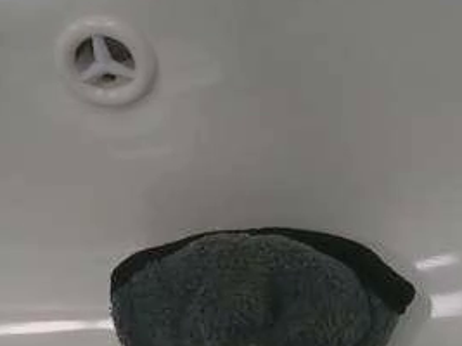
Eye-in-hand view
> need width of the drain
Give it in meters.
0.028 m
